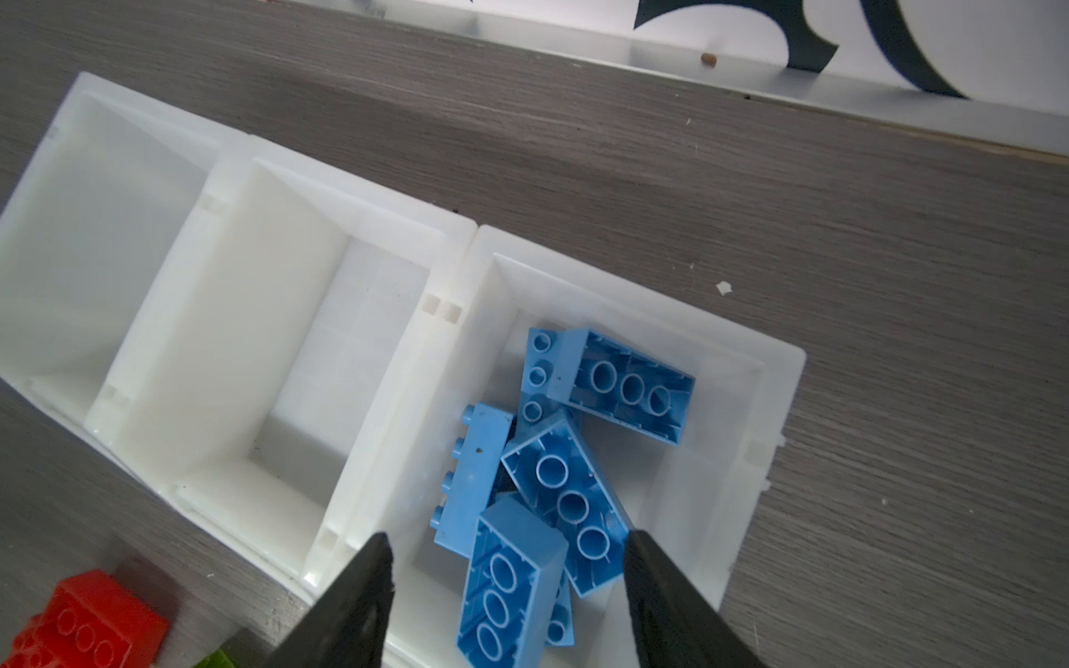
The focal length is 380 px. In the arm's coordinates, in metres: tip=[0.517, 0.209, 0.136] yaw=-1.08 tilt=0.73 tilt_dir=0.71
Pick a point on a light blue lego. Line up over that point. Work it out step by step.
Light blue lego: pixel (518, 555)
Going straight down, the gripper lands at: (538, 503)
Offset right in the image ≈ -0.006 m
Offset up in the image ≈ -0.016 m
Image right, in the arm's axes = (cos(yaw), sin(yaw)) = (cos(-1.08), sin(-1.08)) = (0.471, -0.882)
Image up, in the arm's axes = (-sin(yaw), cos(yaw)) = (0.882, 0.471)
Move = offset right × image right + offset up × image up = -0.006 × (0.471, -0.882) + (-0.016) × (0.882, 0.471) = (-0.017, -0.002) m
New position = tip + move = (0.517, 0.209) + (-0.017, -0.002) = (0.500, 0.207) m
Length of the move = √((-0.017)² + (-0.002)²) = 0.017 m
Lined up before the move (within 0.02 m)? 0.017 < 0.02, so yes
